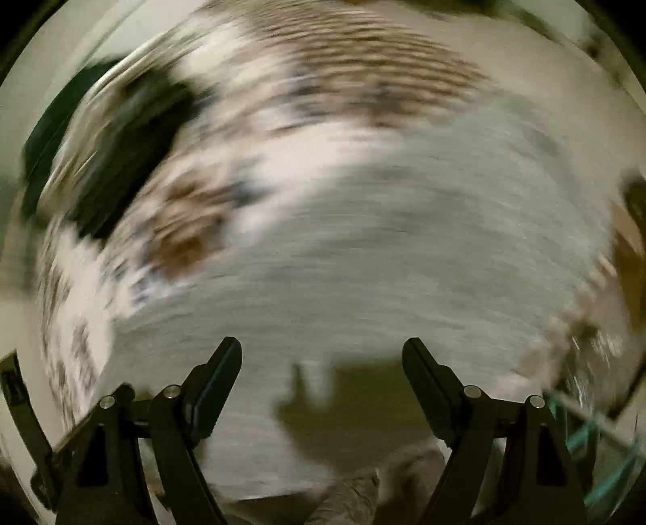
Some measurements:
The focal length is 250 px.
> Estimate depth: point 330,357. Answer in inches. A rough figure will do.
Around 9 in.
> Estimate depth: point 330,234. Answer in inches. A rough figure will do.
Around 9 in.
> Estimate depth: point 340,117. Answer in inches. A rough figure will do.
Around 9 in.
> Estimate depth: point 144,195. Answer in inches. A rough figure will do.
Around 13 in.
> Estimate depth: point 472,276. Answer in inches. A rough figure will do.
Around 8 in.
